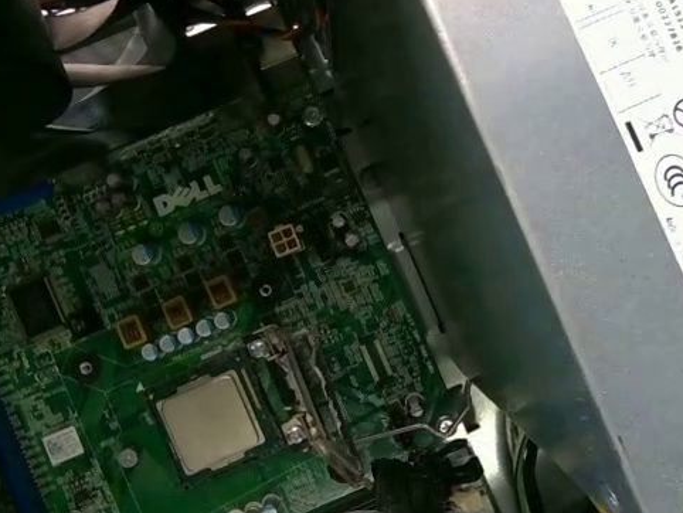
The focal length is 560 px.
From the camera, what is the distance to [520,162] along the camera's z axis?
7.9cm

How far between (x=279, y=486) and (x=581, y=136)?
18.6 centimetres

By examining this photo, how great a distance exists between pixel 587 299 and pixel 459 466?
0.496 ft

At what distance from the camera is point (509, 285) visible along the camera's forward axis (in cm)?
9.9

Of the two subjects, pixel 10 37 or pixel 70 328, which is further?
pixel 70 328

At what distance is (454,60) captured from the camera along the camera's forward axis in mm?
80

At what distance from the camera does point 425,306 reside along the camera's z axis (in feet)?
0.734

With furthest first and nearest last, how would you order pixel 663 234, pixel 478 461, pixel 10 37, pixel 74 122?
pixel 478 461 → pixel 74 122 → pixel 10 37 → pixel 663 234

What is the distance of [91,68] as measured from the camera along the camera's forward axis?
157 millimetres

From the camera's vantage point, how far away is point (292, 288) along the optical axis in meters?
0.221

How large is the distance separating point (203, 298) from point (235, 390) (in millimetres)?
38

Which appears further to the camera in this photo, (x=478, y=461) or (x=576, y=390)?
(x=478, y=461)

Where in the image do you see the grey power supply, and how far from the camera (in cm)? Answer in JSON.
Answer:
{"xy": [597, 184], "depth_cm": 7.9}

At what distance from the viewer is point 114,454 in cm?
22.1

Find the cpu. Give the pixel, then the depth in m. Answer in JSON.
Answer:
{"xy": [209, 420], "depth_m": 0.214}

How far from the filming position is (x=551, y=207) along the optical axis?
79mm

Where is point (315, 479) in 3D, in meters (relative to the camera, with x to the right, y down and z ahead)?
(-0.010, 0.087, 0.220)

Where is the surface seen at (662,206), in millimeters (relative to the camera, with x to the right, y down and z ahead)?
(47, -7, 79)

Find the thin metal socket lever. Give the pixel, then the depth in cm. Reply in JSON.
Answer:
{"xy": [405, 431], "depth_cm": 21.9}

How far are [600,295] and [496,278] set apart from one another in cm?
2.9
